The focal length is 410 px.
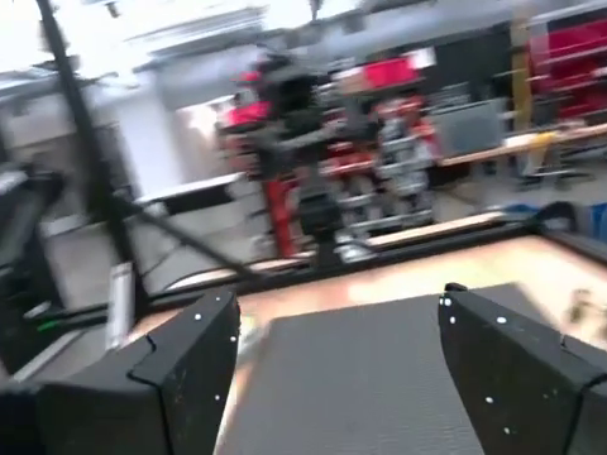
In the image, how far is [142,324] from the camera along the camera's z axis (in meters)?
0.724

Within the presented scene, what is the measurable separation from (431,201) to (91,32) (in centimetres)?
404.9

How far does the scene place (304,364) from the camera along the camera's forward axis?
1.598 feet

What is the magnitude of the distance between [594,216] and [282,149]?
271.8 cm

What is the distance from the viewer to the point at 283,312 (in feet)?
2.102

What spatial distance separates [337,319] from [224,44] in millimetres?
4583

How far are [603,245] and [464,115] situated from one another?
1.778m

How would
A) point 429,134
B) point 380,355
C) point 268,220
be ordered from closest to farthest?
point 380,355 < point 429,134 < point 268,220

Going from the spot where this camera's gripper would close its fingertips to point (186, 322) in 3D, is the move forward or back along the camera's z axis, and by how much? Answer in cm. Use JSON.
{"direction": "back", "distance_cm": 2.9}

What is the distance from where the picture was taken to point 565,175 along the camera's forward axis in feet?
12.096

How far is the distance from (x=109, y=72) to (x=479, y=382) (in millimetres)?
5281

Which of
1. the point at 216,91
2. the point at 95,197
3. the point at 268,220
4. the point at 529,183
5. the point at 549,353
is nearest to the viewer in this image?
the point at 549,353

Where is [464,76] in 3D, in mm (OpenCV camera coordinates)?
(1576, -1479, 4019)

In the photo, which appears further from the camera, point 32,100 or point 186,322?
point 32,100

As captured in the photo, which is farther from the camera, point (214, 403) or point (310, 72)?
point (310, 72)

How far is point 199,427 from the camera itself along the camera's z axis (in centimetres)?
7.6

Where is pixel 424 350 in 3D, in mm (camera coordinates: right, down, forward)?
(136, 139, 461)

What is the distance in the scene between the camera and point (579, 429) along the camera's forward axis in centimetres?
6.0

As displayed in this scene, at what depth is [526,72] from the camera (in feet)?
12.188

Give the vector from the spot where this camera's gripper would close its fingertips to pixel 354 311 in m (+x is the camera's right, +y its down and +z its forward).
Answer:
(0.064, 0.102, 0.483)

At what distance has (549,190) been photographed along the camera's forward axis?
11.820ft

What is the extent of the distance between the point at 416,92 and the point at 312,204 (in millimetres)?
1769

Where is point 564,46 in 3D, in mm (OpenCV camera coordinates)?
(2452, -1705, 3852)

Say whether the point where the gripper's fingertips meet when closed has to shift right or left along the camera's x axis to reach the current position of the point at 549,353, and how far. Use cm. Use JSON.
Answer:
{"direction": "right", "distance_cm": 3.1}

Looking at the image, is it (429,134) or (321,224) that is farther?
(429,134)

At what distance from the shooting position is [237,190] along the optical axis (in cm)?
277.9

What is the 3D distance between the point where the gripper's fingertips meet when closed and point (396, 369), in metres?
0.368
